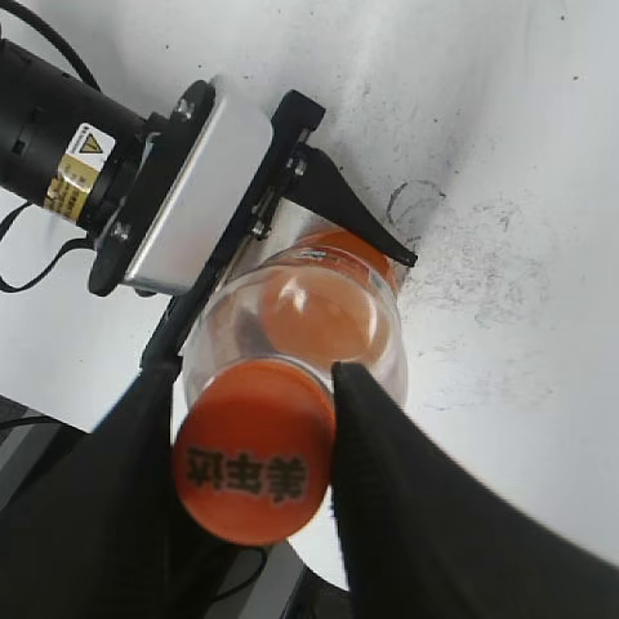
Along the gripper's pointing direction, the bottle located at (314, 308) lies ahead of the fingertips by 3.9 cm.
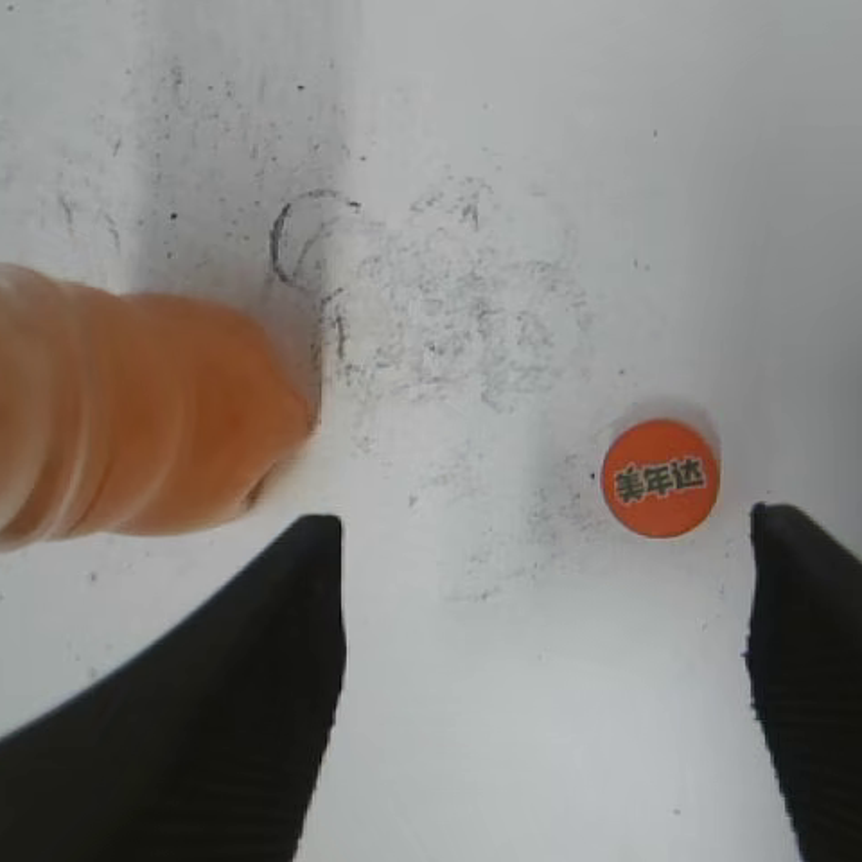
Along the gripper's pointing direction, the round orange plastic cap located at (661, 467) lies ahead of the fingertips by 8.6 cm.
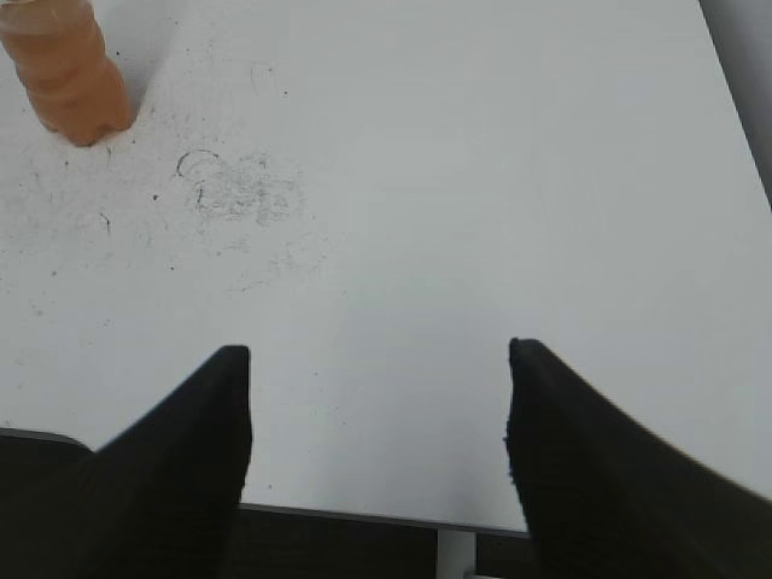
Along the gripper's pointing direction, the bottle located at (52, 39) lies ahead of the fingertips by 26.1 cm.
